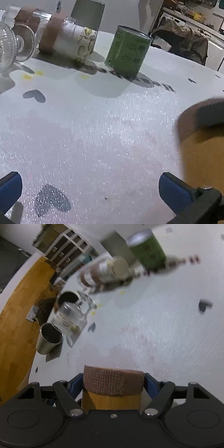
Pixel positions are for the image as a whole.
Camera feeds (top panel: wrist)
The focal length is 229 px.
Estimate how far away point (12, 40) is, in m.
0.269
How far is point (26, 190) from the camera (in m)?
0.170
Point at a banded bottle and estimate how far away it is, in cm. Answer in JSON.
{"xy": [57, 36], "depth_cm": 37.1}
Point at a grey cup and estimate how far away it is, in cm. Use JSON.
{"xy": [88, 15], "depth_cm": 43.3}
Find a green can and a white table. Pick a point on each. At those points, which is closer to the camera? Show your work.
Green can: at (128, 55), depth: about 41.5 cm
White table: at (91, 137), depth: about 25.0 cm
Depths: 25.0 < 41.5
Answer: white table
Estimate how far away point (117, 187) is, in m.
0.201
